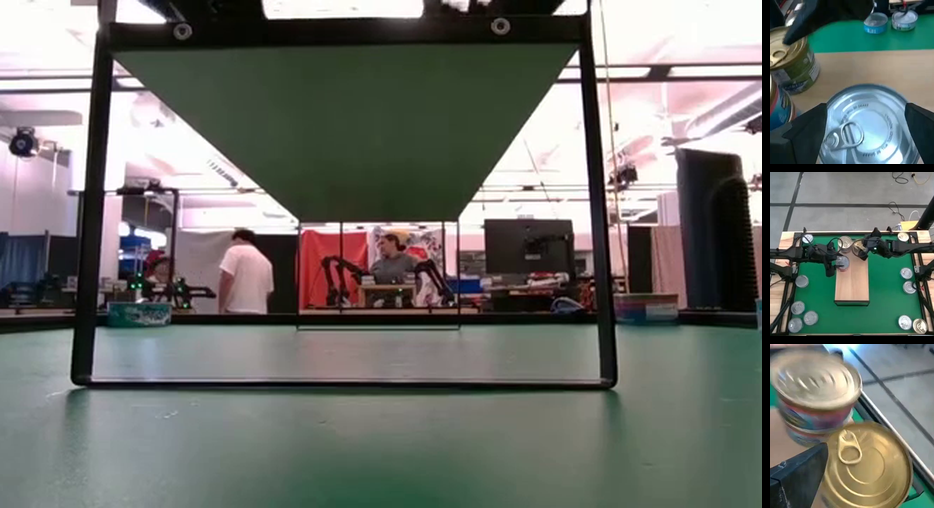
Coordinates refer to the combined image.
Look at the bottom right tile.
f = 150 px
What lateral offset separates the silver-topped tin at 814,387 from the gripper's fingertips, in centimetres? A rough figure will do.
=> 7 centimetres to the left
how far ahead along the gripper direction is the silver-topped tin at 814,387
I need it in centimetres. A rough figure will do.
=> 5 centimetres
